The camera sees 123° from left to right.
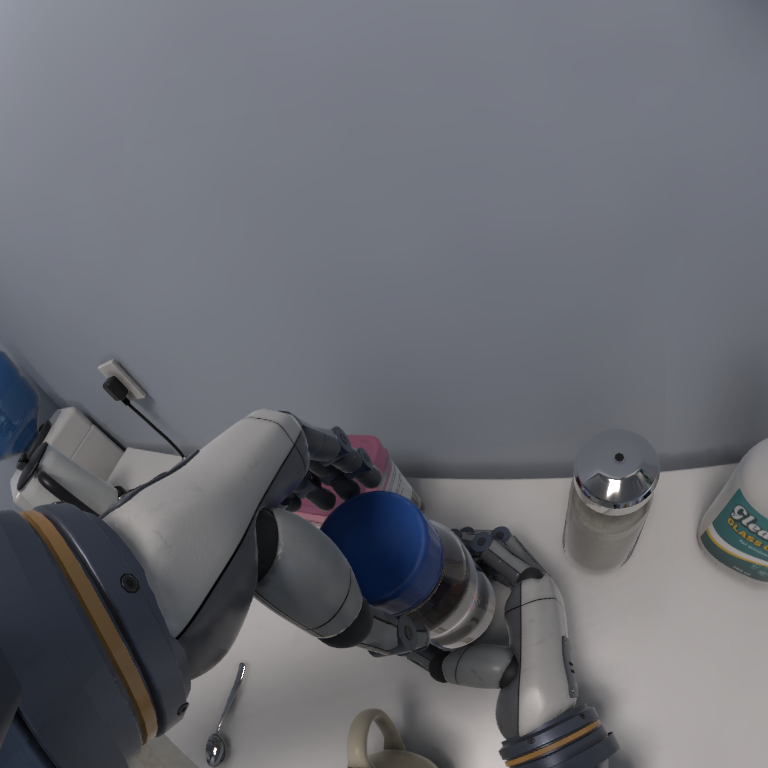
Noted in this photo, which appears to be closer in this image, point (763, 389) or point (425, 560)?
point (425, 560)

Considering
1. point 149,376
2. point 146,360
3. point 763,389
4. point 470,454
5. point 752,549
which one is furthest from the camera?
point 149,376

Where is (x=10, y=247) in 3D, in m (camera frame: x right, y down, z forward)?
(-0.600, -0.219, 0.319)

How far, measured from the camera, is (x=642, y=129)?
0.359 ft

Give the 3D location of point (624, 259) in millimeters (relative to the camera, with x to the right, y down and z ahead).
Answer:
(137, -71, 164)

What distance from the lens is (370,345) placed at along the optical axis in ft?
0.908

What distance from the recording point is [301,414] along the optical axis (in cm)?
38.6

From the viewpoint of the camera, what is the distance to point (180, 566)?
0.194 feet

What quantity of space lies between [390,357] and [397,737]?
299 millimetres

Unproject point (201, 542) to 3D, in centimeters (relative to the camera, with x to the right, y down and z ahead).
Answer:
(-4.0, 3.5, 6.6)

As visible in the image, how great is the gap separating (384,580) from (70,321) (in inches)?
23.57

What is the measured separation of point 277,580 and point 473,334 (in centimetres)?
20.0

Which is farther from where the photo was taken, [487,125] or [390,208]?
[390,208]

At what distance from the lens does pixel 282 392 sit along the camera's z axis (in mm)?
364

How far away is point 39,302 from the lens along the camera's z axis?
40.9cm

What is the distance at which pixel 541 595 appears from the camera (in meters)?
0.168

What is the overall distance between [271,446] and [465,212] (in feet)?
0.508

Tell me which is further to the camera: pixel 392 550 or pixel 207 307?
pixel 207 307

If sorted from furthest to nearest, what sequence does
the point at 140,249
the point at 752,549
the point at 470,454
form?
the point at 470,454 → the point at 140,249 → the point at 752,549

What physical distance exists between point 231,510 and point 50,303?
621 mm

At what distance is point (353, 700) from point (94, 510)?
586mm

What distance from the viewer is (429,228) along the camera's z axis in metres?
0.192

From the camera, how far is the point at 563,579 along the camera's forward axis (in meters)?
0.242
